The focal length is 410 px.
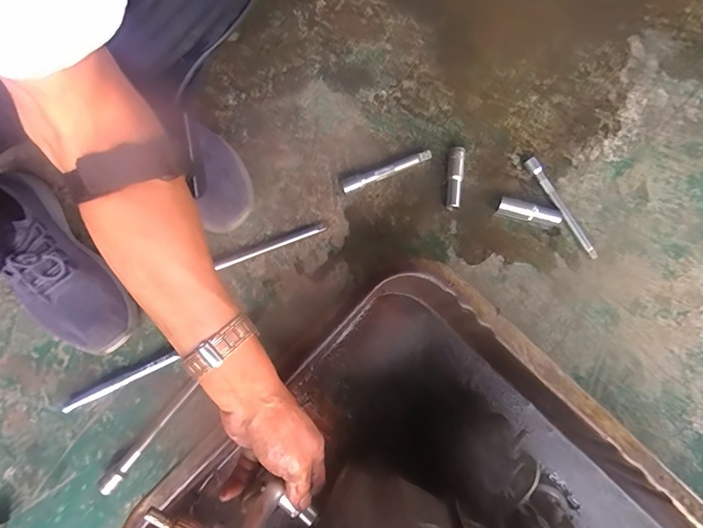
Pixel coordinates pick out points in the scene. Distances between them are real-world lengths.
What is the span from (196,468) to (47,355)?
27.2cm

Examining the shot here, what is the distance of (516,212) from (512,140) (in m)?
0.105

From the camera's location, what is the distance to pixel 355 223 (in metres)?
0.534

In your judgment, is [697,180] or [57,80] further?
[697,180]

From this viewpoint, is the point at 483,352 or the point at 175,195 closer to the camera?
the point at 175,195

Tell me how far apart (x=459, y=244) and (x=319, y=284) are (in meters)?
0.189

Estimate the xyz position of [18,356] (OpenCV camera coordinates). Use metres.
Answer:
(-0.416, 0.115, 0.507)

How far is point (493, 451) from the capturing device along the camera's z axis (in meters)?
0.434

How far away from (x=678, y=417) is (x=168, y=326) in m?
0.576

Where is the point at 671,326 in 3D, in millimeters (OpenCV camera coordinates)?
(400, 78, 508)

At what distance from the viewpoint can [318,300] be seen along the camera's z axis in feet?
1.712

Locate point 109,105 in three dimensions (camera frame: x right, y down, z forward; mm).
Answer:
(-147, -96, 247)

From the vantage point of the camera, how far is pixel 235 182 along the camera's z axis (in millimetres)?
506

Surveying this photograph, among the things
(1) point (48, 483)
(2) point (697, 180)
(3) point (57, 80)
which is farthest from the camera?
(2) point (697, 180)

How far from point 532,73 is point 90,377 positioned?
0.709m

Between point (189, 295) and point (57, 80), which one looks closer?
point (57, 80)

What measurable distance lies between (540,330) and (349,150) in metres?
0.342

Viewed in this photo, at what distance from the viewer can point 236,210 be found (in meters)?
0.500

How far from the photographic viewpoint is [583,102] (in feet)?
1.828

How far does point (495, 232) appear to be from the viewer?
534mm

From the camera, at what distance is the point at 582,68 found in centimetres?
56.5

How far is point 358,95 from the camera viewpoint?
56.4 centimetres

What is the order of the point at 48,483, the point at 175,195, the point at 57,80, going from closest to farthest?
1. the point at 57,80
2. the point at 175,195
3. the point at 48,483
